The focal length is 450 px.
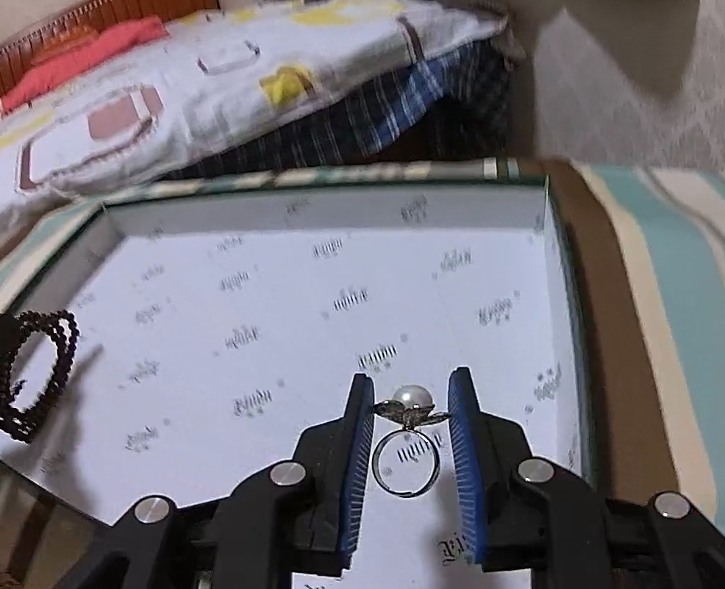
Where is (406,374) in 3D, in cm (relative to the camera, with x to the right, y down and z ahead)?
(1.9, 3.4, 19.1)

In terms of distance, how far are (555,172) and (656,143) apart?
0.496 m

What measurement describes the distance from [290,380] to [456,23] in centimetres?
76.4

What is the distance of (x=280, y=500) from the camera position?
7.3 cm

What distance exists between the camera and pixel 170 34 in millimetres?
1695

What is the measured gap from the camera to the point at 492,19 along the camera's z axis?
0.710 metres

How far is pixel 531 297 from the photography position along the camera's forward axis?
20.8 cm

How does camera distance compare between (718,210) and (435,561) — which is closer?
(435,561)

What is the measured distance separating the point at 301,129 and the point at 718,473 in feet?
2.275

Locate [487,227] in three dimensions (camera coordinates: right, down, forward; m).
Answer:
(0.072, -0.038, 0.250)

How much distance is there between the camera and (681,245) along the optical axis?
0.206 metres

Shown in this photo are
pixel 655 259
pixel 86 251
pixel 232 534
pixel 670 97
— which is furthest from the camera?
pixel 670 97

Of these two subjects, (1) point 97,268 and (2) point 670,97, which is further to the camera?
(2) point 670,97

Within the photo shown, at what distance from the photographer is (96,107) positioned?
2.081 ft

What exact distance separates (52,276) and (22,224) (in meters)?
0.311

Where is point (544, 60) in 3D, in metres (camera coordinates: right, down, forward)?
(0.341, -0.449, 0.729)

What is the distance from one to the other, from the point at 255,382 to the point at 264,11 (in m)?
1.358

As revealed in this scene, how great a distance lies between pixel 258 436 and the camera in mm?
181

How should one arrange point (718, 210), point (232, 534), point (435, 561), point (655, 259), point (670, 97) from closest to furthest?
point (232, 534), point (435, 561), point (655, 259), point (718, 210), point (670, 97)

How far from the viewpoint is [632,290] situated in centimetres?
19.3

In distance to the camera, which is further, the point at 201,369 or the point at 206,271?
the point at 206,271

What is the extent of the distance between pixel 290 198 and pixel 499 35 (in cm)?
69.2

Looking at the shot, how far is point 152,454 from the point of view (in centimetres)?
18.0
